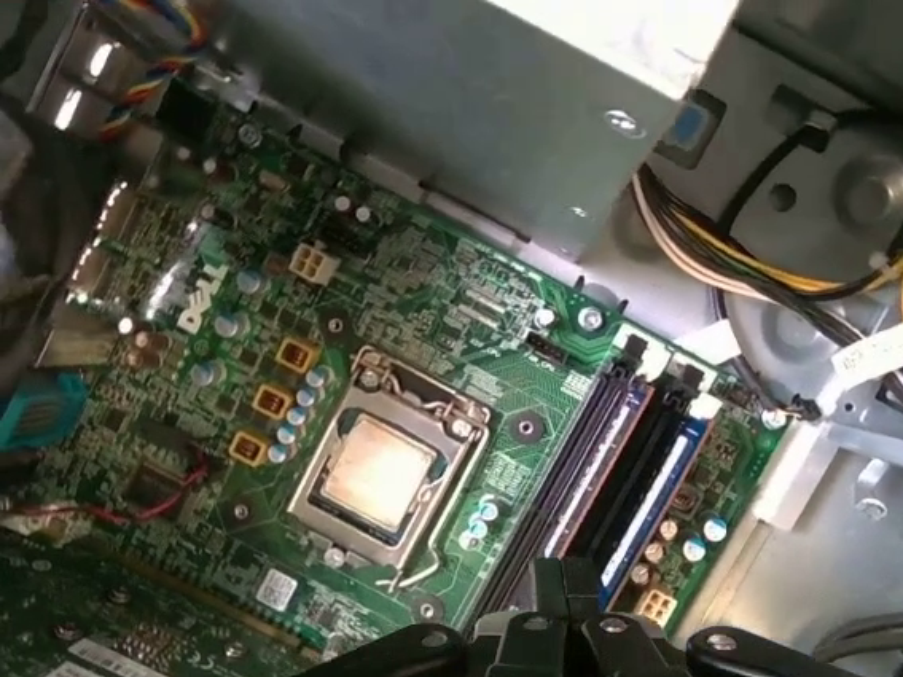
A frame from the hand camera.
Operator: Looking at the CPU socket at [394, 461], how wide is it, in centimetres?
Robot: 5.1
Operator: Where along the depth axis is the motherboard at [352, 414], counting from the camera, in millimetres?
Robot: 217
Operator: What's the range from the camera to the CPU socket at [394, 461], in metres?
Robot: 0.217
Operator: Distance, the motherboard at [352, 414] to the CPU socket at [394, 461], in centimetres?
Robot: 2.1
